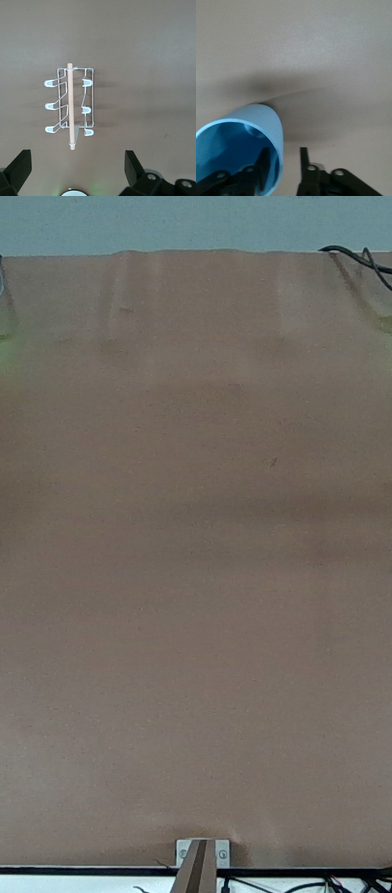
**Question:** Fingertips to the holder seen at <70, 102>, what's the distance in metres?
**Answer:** 0.28 meters

